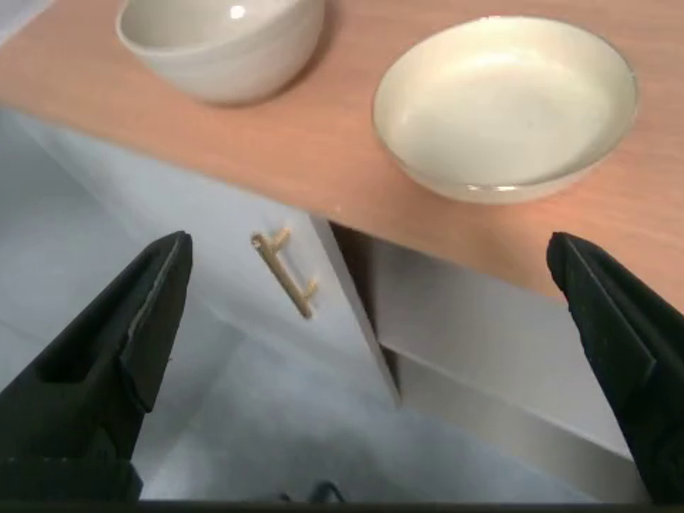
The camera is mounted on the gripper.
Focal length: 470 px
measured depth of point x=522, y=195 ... 22 cm.
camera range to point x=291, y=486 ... 93 cm.
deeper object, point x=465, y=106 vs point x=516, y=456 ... Point x=516, y=456.
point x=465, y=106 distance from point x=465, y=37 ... 5 cm.
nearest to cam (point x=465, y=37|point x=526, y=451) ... Point x=465, y=37.
